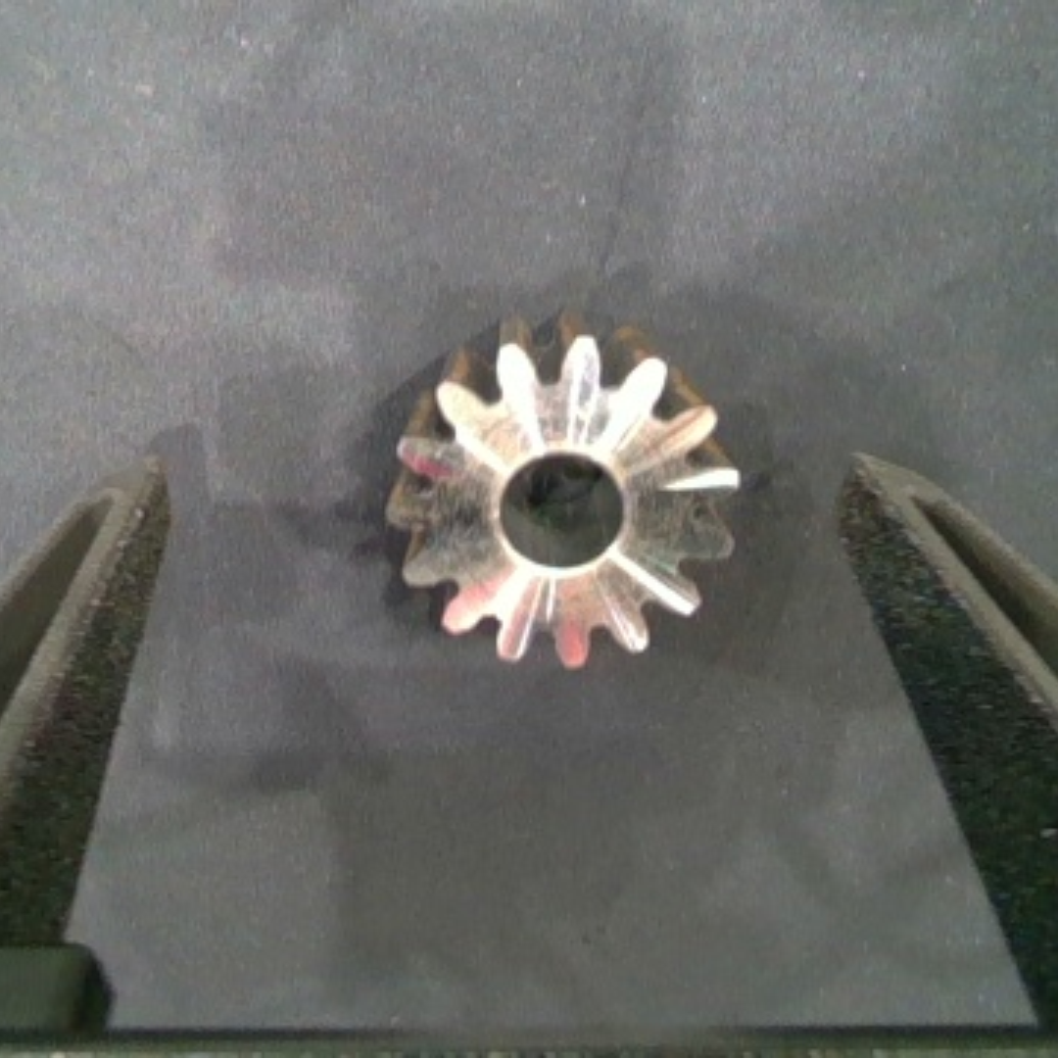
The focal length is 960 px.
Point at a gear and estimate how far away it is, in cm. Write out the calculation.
Position in the image: (568, 539)
Edge pixels: (497, 632), (646, 335)
Span in pixels = sqrt((646 - 497)^2 + (632 - 335)^2) = 332 px
Physical span ≈ 4.5 cm
Depth = focal length * physical span / span in pixels = 960 * 4.5 / 332 = 13.0 cm
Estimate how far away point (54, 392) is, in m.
0.142
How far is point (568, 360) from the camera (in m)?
0.115
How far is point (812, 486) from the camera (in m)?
0.137
